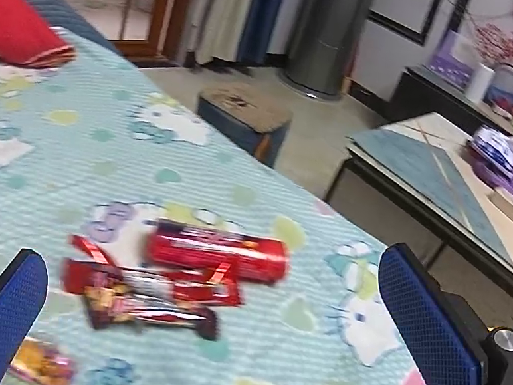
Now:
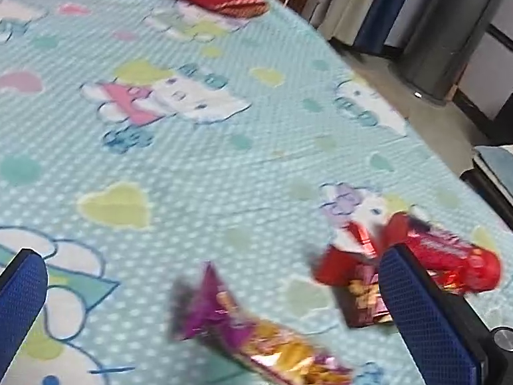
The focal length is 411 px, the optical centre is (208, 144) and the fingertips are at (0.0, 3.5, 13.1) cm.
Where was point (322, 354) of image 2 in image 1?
[52, 351]
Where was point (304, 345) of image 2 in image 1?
[34, 343]
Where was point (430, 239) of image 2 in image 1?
[183, 240]
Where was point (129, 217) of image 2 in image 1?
out of view
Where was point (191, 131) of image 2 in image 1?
out of view
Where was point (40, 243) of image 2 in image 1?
out of view
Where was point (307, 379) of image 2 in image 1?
[40, 371]
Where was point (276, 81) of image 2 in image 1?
[70, 120]
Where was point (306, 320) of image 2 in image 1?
[47, 324]
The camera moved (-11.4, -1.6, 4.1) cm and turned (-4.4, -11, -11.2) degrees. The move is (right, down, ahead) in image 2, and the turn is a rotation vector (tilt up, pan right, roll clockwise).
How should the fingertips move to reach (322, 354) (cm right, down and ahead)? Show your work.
Match in image 1: (52, 351)
Lens distortion: too large to triangulate
Depth: about 16.1 cm
Right of the camera: about 5.1 cm
Down from the camera: about 9.4 cm
Offset = (right, down, depth) - fingertips = (5.1, 9.4, 16.1) - (0.0, 3.5, 13.1) = (5.1, 5.9, 3.0) cm
Between the fingers? no
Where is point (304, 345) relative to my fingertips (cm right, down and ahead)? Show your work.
Match in image 1: (34, 343)
Lens distortion: too large to triangulate
Depth: about 16.1 cm
Right of the camera: about 4.2 cm
Down from the camera: about 8.8 cm
Offset = (right, down, depth) - fingertips = (4.2, 8.8, 16.1) - (0.0, 3.5, 13.1) = (4.2, 5.3, 3.0) cm
Between the fingers? no
